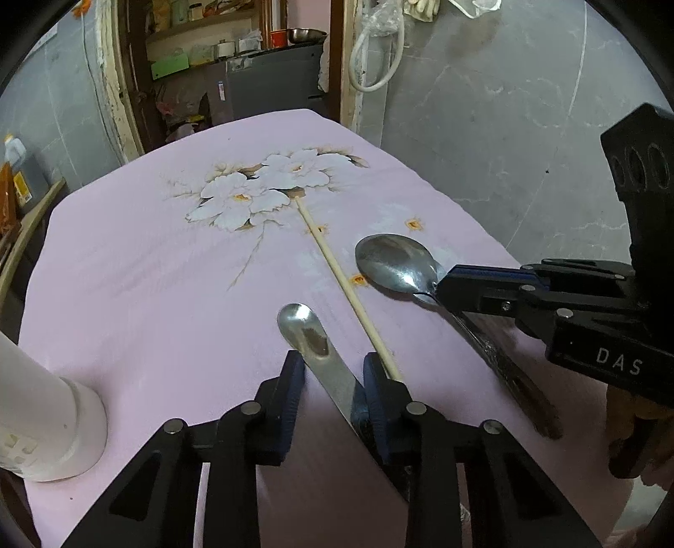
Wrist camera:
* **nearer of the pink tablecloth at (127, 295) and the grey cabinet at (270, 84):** the pink tablecloth
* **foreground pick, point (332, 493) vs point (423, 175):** point (332, 493)
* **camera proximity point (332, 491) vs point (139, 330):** point (332, 491)
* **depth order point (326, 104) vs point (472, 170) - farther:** point (326, 104)
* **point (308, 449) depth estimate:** 0.098 meters
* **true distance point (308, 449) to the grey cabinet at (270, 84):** 1.185 meters
